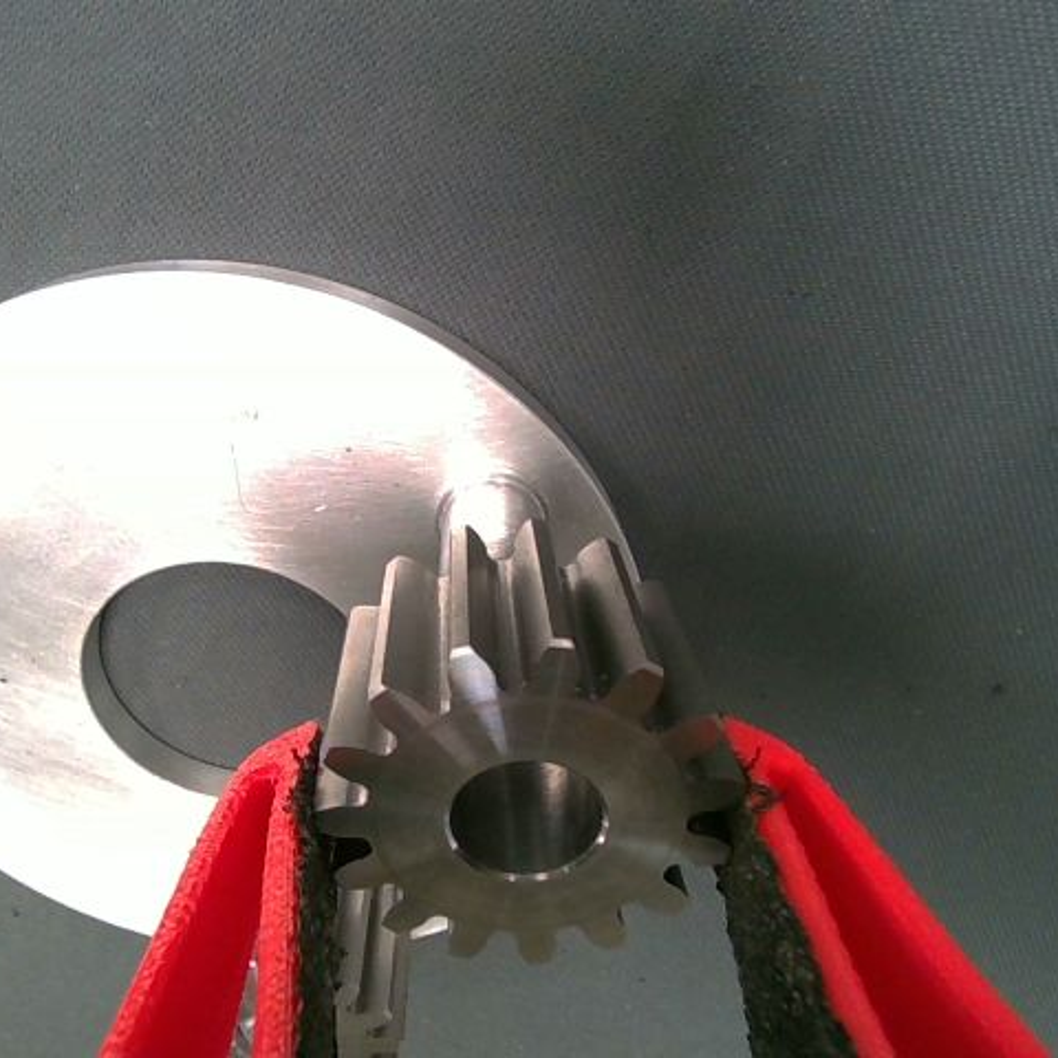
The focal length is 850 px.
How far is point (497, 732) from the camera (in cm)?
7.7
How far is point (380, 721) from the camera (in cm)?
7.8
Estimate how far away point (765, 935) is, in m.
0.075
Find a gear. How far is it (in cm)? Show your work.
Position in the image: (525, 807)
Edges: (414, 561), (595, 941)
Size in the image = sqrt((595 - 414)^2 + (941 - 561)^2) = 421 px
Real size: about 4.5 cm
Distance from the camera = focal length * real size / size in the image = 850 * 4.5 / 421 = 9.1 cm
